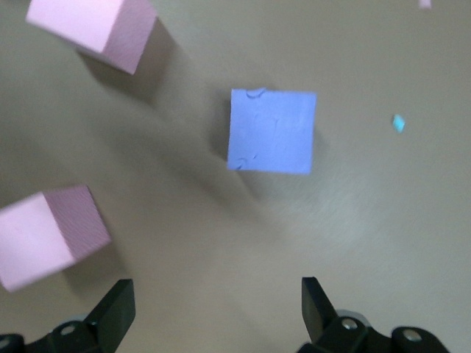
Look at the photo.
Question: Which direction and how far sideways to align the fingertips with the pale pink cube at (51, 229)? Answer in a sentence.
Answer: For the fingers to line up with the pale pink cube at (51, 229), the hand should shift 134 millimetres to the left.

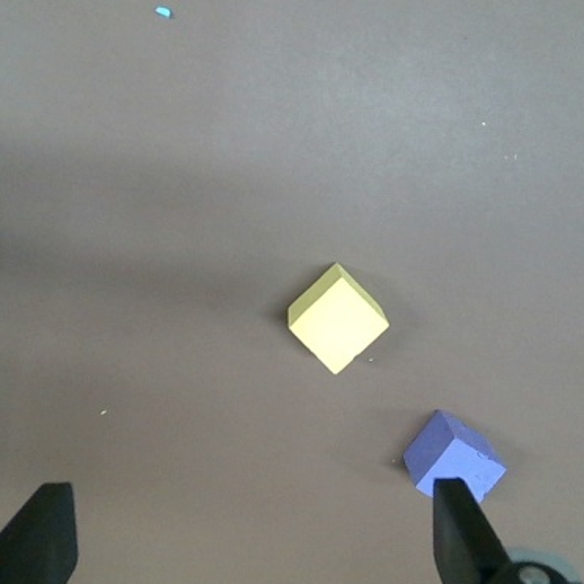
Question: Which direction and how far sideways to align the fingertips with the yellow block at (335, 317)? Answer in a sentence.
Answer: For the fingers to line up with the yellow block at (335, 317), the hand should shift 47 millimetres to the right.

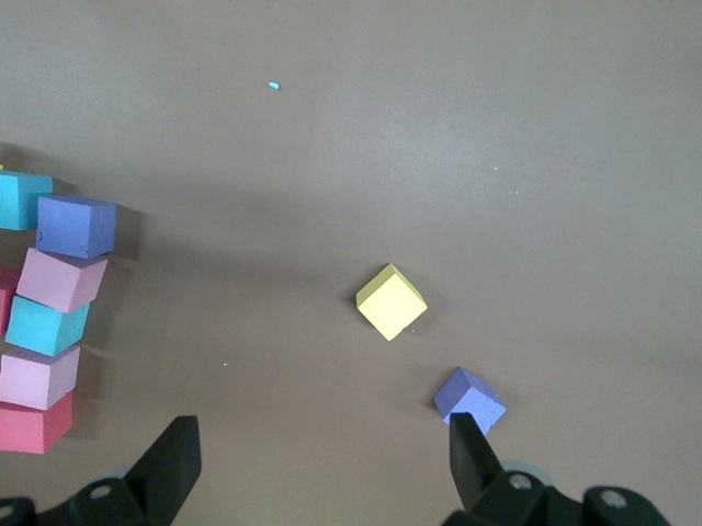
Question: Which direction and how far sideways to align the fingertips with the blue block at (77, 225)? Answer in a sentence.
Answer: For the fingers to line up with the blue block at (77, 225), the hand should shift 300 millimetres to the left.

